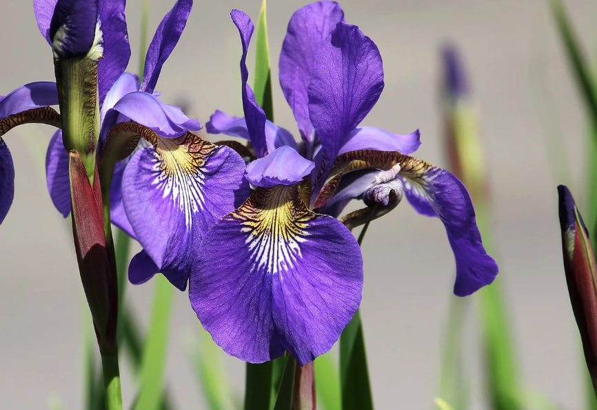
Q: What's the z-distance of the purple petal with white veining at pixel x=277, y=279 from the camera, in m?
A: Around 0.274 m
Q: What distance is the spot at x=315, y=23 from the camera at, in m?
A: Around 0.331 m
Q: Is it more than 0.4 m from the camera to the spot at x=360, y=44?
A: No
Q: depth from camera for the spot at x=567, y=208
Measure in m.
A: Around 0.283 m
Q: 0.7 m: is the spot at x=234, y=255 farther than that from the camera?
A: No
Q: What's the distance between the spot at x=234, y=255 and the purple petal with white veining at pixel x=277, y=279, in m?
A: Around 0.015 m
Q: how far away is the spot at x=360, y=44 from the spot at x=567, y=208
Measure in m.
A: Around 0.080 m
